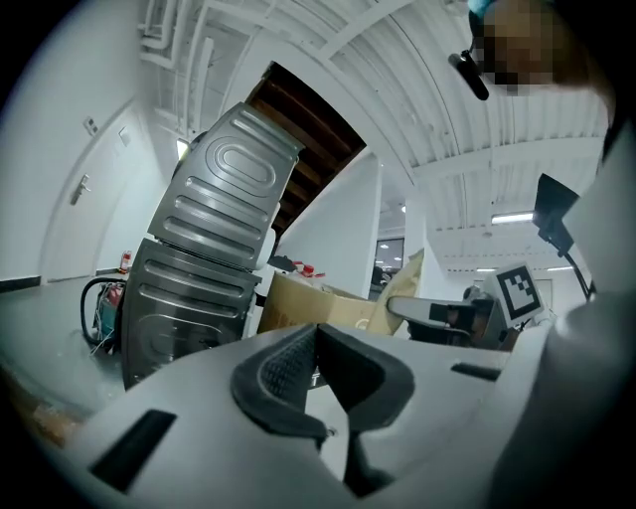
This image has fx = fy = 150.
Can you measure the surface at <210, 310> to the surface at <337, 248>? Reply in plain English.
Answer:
Estimated: 1.200 m.
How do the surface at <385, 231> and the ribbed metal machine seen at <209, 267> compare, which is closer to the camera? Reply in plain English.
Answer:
Should be the ribbed metal machine seen at <209, 267>.
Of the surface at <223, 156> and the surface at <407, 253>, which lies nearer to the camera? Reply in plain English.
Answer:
The surface at <223, 156> is nearer the lens.
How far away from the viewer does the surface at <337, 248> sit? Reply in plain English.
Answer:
The depth is 1.491 m.
